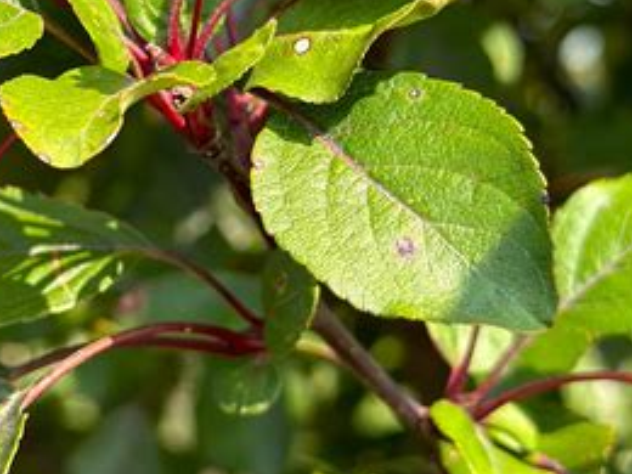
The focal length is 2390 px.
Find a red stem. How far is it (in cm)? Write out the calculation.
Location: (139, 339)
Edge pixels: (10, 373), (258, 339)
Apparent span = sqrt((258 - 10)^2 + (373 - 339)^2) = 250 px
Real span: about 3.1 cm
Depth = focal length * real span / apparent span = 2390 * 3.1 / 250 = 29.6 cm
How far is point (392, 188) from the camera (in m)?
0.263
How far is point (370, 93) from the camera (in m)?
0.272
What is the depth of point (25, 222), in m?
0.302
